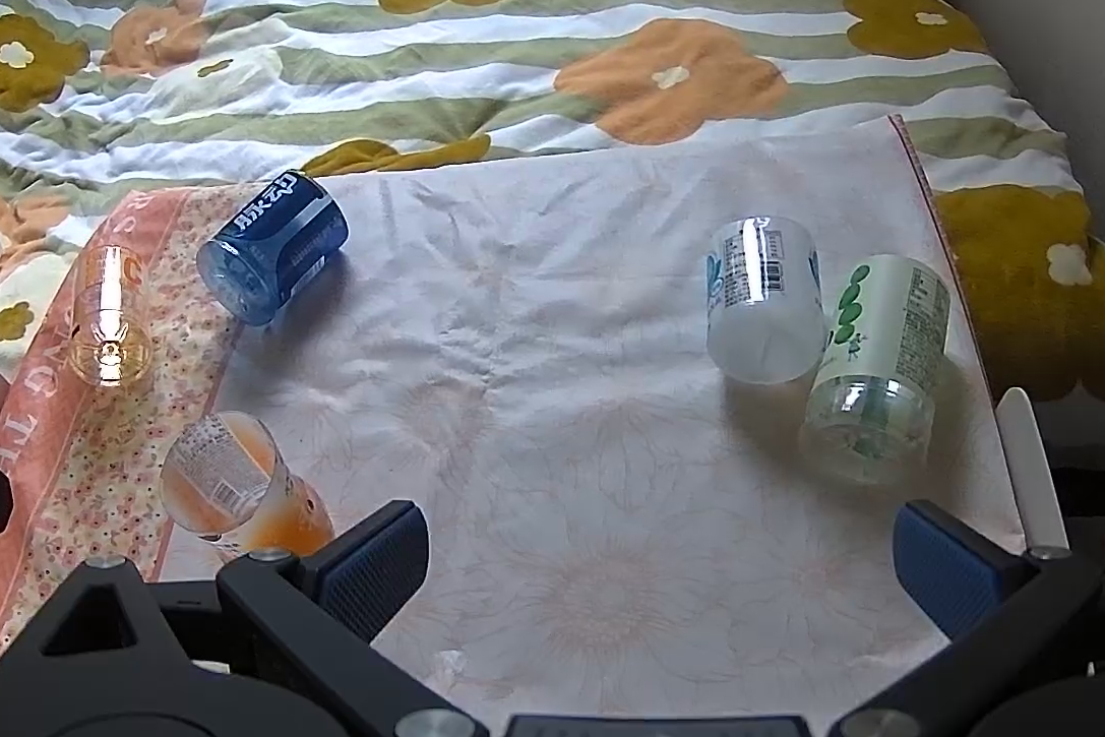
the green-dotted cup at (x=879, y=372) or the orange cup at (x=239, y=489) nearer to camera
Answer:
orange cup
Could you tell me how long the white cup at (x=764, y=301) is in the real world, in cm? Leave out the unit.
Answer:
9.1
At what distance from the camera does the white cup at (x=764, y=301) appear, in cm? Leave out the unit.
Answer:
36.6
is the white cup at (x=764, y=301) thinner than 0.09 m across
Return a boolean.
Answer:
True
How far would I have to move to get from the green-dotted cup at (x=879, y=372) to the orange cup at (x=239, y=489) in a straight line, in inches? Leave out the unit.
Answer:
11.1
